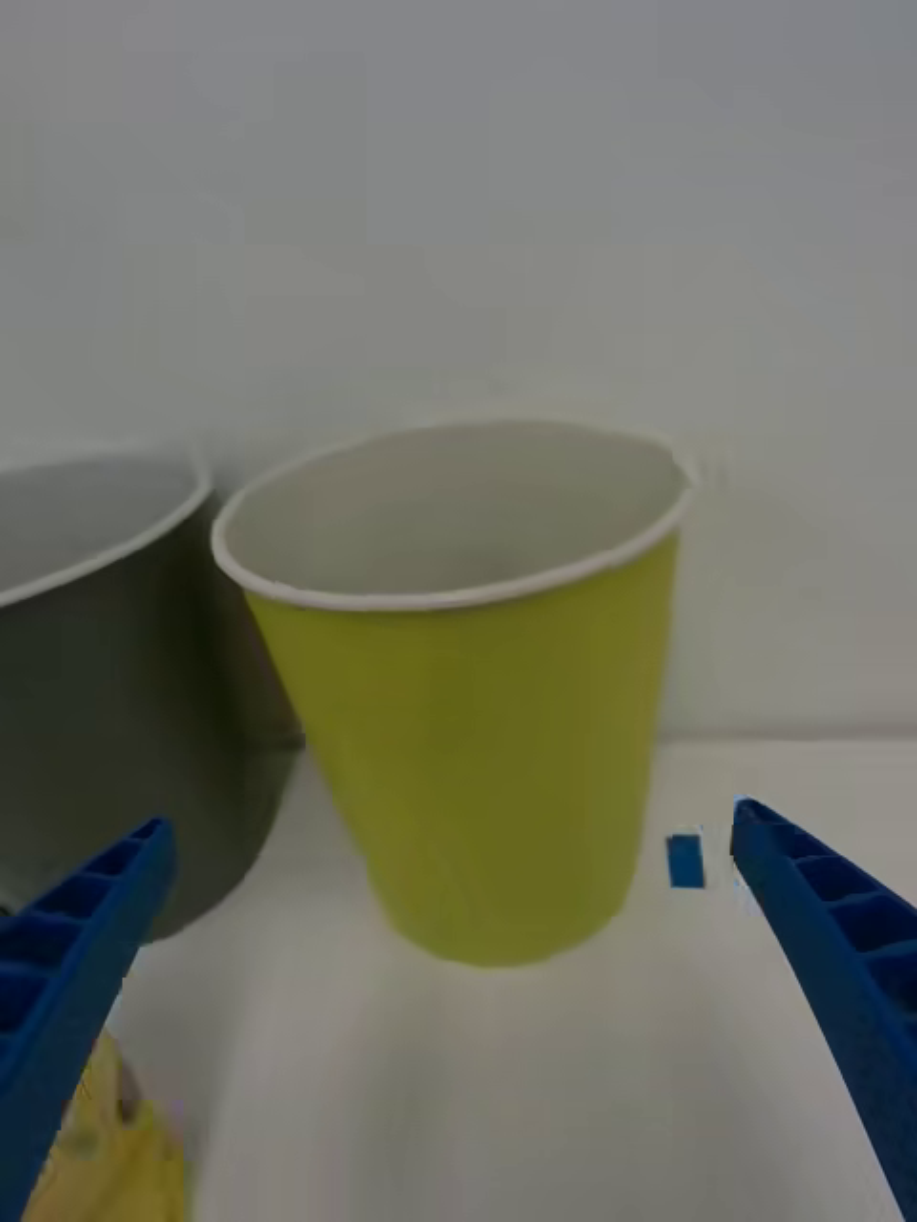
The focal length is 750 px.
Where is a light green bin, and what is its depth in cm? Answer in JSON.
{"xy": [476, 745], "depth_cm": 28.9}
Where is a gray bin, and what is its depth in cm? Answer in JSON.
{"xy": [106, 669], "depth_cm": 32.6}
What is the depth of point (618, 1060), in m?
0.332
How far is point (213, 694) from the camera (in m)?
0.393
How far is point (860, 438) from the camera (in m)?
0.394
